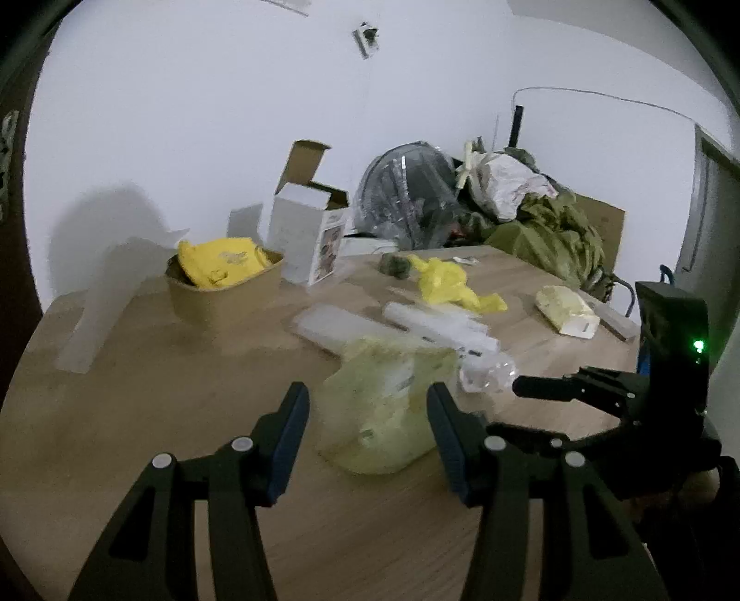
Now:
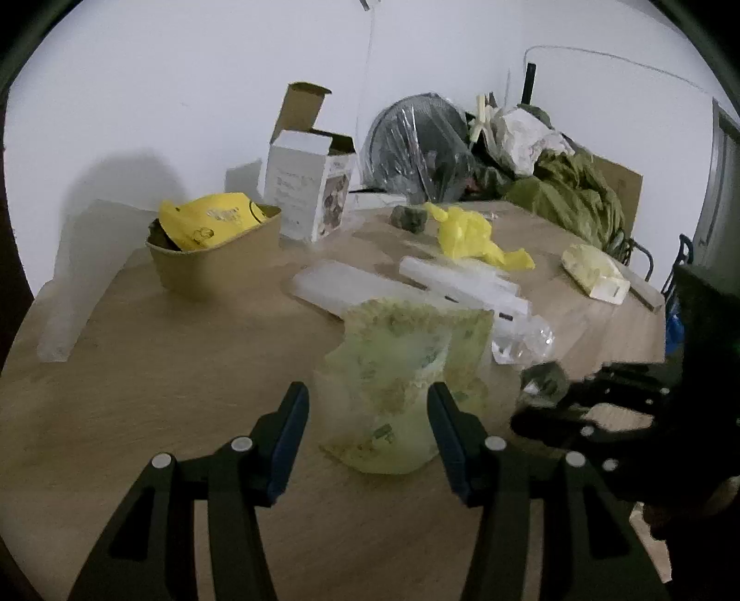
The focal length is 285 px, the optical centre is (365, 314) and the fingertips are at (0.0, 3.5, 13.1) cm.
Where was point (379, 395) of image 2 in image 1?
[363, 407]
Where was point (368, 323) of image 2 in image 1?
[357, 355]
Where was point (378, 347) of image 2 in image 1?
[364, 373]
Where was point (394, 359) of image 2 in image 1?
[377, 383]
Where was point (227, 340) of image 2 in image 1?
[237, 368]
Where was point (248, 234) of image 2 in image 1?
[256, 277]
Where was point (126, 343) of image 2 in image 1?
[145, 364]
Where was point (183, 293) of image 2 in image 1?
[196, 324]
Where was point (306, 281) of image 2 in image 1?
[304, 321]
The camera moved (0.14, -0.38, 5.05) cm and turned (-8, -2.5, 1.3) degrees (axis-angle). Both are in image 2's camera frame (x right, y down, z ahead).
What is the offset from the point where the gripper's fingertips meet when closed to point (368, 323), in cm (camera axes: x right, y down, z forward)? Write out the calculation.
In image 1: (357, 355)
Lens distortion: small
Corrected for the turn = (357, 355) rotated by (8, 2.5, -1.3) degrees = (370, 315)
Disparity in y = 315 - 323 = -8 px, too small to triangulate
Estimated depth: about 12.3 cm
Right of the camera = (x - centre x) * depth / focal length = (368 - 365) * 12.3 / 285 = 0.1 cm
Down from the camera = (y - centre y) * depth / focal length = (323 - 314) * 12.3 / 285 = 0.4 cm
Offset = (right, down, depth) - fingertips = (0.1, 0.4, 12.3) - (0.0, 3.5, 13.1) = (0.1, -3.1, -0.8) cm
Between the fingers? no
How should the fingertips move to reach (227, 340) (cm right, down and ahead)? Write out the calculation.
In image 1: (237, 368)
Lens distortion: small
Corrected for the turn = (237, 368) rotated by (8, 2.5, -1.3) degrees = (254, 330)
Disparity in x = 254 - 227 = 27 px
Pixels from centre = 254 - 365 = -111 px
Depth = (focal length * move right - pixels from centre * move ahead) / disparity = (285 * 0.14 - (-111) * 5.05) / 27 = (39.9 - (-560.55)) / 27 = 600.45 / 27 = 22.2 cm
Right of the camera: about -11.7 cm
Down from the camera: about 2.2 cm
Offset = (right, down, depth) - fingertips = (-11.7, 2.2, 22.2) - (0.0, 3.5, 13.1) = (-11.7, -1.3, 9.1) cm
Between the fingers? no
